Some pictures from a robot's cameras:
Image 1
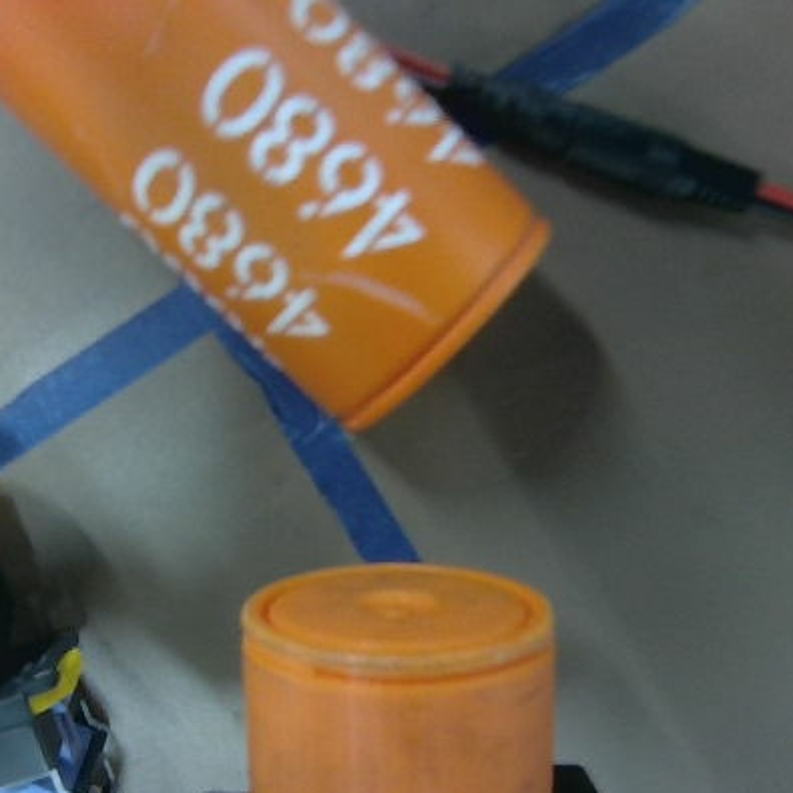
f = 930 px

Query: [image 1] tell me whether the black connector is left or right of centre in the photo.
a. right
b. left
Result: a
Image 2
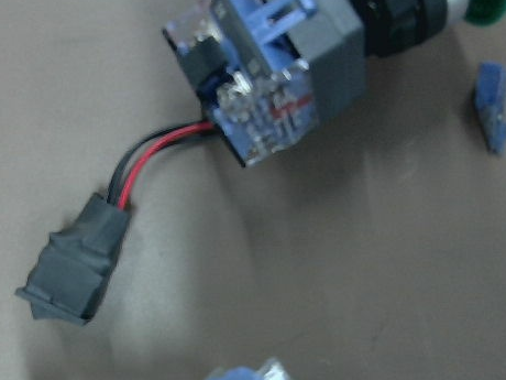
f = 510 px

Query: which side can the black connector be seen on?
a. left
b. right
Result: a
